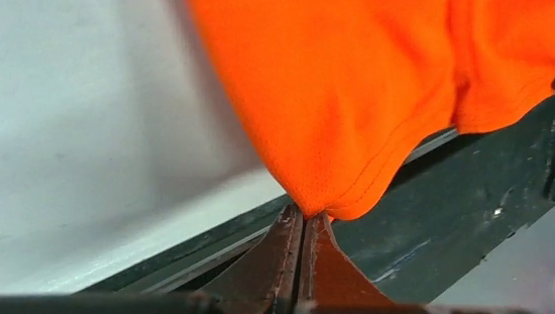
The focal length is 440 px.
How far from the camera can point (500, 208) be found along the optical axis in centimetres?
33.3

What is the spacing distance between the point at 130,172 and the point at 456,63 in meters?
0.153

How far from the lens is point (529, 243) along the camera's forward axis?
40.6 cm

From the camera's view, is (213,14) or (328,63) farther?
(328,63)

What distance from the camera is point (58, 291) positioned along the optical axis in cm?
15.4

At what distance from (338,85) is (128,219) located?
89 mm

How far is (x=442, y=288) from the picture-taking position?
0.334 m

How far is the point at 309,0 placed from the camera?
15.2cm

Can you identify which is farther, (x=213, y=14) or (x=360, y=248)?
(x=360, y=248)

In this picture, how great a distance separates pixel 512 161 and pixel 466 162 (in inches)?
2.54

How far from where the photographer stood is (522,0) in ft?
0.658

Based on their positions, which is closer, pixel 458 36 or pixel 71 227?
pixel 71 227

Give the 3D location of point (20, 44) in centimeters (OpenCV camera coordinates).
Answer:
(-6.6, -2.9, 11.9)

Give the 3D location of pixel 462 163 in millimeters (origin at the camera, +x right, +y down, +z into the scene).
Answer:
(120, 4, 272)

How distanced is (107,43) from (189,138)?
4.1cm

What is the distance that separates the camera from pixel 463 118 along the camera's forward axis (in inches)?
8.67

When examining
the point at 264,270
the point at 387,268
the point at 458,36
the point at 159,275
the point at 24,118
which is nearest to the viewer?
the point at 264,270

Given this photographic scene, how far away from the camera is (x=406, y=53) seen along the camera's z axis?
186mm

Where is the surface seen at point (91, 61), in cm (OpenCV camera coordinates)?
(-5.2, -2.7, 13.0)

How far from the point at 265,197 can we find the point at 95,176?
7.0cm

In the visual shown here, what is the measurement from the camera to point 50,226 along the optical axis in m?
0.143

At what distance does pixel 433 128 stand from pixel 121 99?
0.145 m

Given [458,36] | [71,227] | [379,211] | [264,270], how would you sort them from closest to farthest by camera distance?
[264,270] → [71,227] → [458,36] → [379,211]
